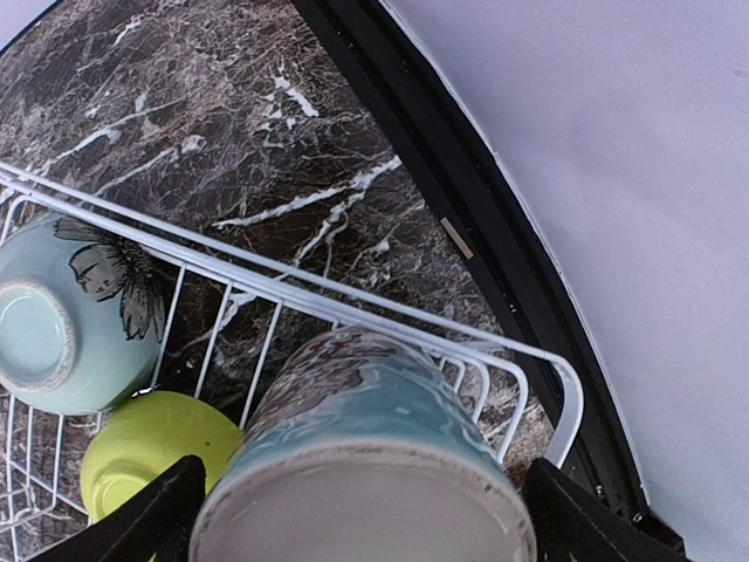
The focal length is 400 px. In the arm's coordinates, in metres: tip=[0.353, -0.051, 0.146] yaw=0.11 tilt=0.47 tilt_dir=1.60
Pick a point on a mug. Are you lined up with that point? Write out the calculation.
Mug: pixel (82, 299)
Where the gripper would land: (365, 485)
Offset right in the picture: about -0.126 m
Offset up in the picture: about 0.046 m
Picture right, in the arm's axes = (cos(yaw), sin(yaw)) = (cos(0.11), sin(0.11)) = (0.994, 0.110)
Picture up, in the arm's axes = (-sin(yaw), cos(yaw)) = (-0.110, 0.994)
Move = offset right * picture right + offset up * picture up = -0.126 * (0.994, 0.110) + 0.046 * (-0.110, 0.994) = (-0.130, 0.032) m
Goal = tip + move = (0.353, -0.051) + (-0.130, 0.032) = (0.223, -0.019) m
Length of the move = sqrt((-0.130)^2 + 0.032^2) = 0.134 m
Lined up (within 0.02 m)? 0.134 >= 0.02, so no
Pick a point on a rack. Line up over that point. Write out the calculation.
Rack: pixel (287, 283)
Where the gripper would land: (365, 485)
Offset right in the picture: about -0.036 m
Offset up in the picture: about 0.053 m
Picture right, in the arm's axes = (cos(yaw), sin(yaw)) = (cos(0.11), sin(0.11)) = (0.994, 0.110)
Picture up, in the arm's axes = (-sin(yaw), cos(yaw)) = (-0.110, 0.994)
Move = offset right * picture right + offset up * picture up = -0.036 * (0.994, 0.110) + 0.053 * (-0.110, 0.994) = (-0.042, 0.049) m
Goal = tip + move = (0.353, -0.051) + (-0.042, 0.049) = (0.311, -0.002) m
Length of the move = sqrt((-0.042)^2 + 0.049^2) = 0.065 m
Lined up before moving (within 0.02 m)? 0.065 >= 0.02, so no
